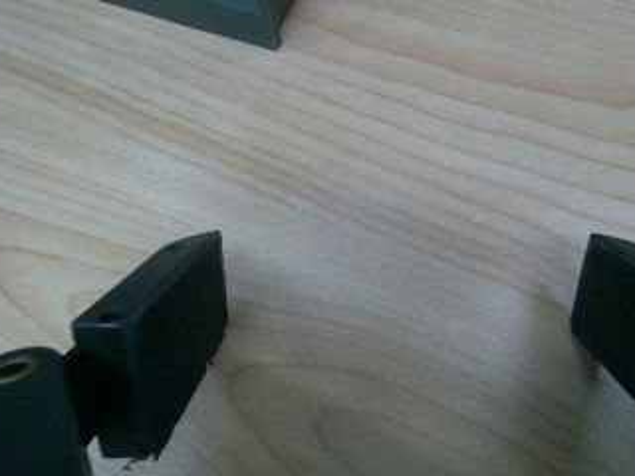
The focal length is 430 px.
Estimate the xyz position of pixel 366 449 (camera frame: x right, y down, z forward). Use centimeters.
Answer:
(1.0, 4.4, 8.9)

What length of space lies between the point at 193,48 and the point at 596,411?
15.6 centimetres

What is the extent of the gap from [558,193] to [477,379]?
5.6 centimetres

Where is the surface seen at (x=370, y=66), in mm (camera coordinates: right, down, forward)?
(17, -56, 139)

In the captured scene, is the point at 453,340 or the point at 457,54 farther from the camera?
the point at 457,54

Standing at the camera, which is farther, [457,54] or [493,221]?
[457,54]

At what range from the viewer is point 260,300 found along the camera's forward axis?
10.6 centimetres

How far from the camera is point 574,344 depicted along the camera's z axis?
0.308 feet

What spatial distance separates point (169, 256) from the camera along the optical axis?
0.261 feet

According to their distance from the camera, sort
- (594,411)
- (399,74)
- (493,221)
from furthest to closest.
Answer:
(399,74)
(493,221)
(594,411)

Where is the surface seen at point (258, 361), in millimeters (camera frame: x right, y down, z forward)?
(-13, 28, 99)

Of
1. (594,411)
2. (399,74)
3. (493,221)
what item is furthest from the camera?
(399,74)

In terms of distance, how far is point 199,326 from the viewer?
80 millimetres

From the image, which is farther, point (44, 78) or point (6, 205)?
point (44, 78)

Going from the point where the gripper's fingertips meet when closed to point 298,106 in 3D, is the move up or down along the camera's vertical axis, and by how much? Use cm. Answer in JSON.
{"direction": "up", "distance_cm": 4.7}

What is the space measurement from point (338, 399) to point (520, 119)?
9.5 cm

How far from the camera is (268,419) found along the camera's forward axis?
3.69 inches

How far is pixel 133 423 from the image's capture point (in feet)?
0.211

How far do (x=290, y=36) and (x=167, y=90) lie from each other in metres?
0.045

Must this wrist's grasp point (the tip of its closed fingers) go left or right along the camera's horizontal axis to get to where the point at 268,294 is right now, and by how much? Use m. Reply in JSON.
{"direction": "left", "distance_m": 0.031}

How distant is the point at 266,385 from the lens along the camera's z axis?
0.097 meters

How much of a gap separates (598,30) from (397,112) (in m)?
0.080

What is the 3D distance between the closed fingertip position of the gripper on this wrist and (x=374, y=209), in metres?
0.015

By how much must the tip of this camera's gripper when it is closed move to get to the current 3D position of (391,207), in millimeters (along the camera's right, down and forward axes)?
(1, -15, 3)

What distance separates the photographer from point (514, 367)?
0.093 m

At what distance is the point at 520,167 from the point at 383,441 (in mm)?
81

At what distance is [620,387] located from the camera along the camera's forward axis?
89 millimetres
